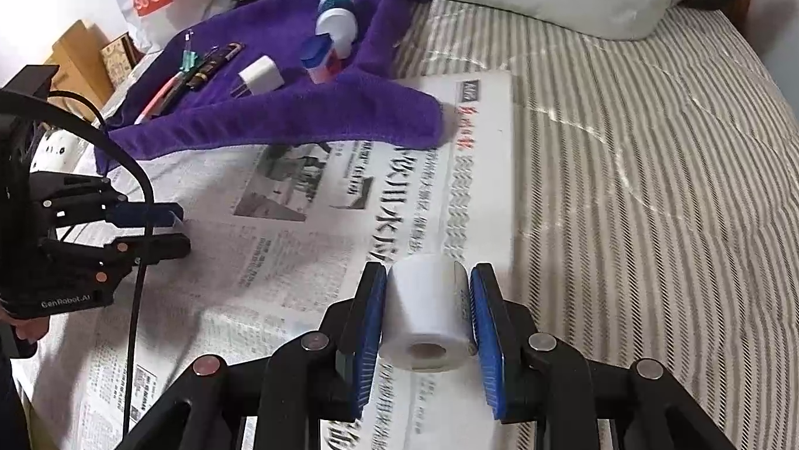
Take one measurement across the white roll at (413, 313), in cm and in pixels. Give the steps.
Physical size ≈ 2.5 cm
Opposite edges: (384, 313), (469, 313)
Size in pixels = 469 - 384 = 85 px
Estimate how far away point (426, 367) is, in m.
0.108
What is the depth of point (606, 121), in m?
0.209
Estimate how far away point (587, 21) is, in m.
0.261
